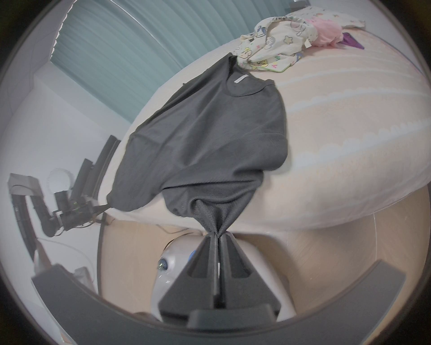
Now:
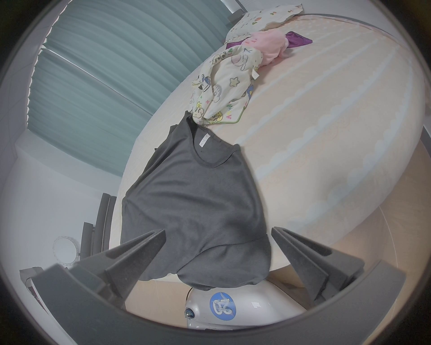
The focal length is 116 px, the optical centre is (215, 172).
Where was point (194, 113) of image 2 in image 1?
[240, 54]
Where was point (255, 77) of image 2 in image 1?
[307, 46]
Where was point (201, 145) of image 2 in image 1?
[236, 82]
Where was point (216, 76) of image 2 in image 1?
[272, 31]
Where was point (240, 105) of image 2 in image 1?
[287, 61]
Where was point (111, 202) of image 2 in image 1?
[116, 144]
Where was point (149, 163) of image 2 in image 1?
[172, 97]
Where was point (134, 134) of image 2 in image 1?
[157, 84]
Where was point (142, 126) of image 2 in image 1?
[169, 78]
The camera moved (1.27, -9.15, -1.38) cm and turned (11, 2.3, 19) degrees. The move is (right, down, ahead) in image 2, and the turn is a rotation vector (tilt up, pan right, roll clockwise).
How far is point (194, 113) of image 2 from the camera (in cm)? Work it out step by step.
In image 1: (240, 54)
Lens distortion: too large to triangulate
Depth by eye ≈ 24.8 cm
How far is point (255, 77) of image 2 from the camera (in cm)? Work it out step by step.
In image 1: (307, 46)
Lens distortion: too large to triangulate
Depth by eye ≈ 19.8 cm
